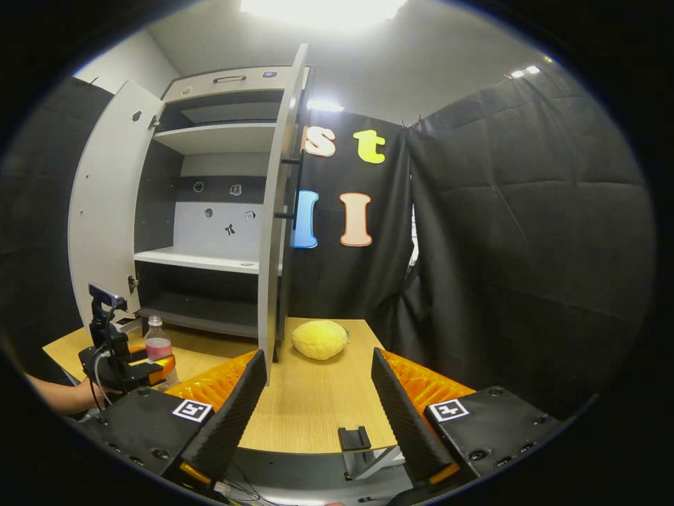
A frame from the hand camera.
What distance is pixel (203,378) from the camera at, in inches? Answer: Depth: 3.5 inches.
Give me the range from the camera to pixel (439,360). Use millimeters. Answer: Pixel (439,360) sits about 767 millimeters away.
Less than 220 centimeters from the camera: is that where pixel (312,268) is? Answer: Yes
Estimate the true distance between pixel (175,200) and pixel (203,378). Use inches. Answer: Estimated: 38.5 inches.
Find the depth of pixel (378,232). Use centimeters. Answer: About 112.5 centimeters from the camera.
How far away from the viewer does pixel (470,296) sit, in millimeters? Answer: About 721 millimeters from the camera.
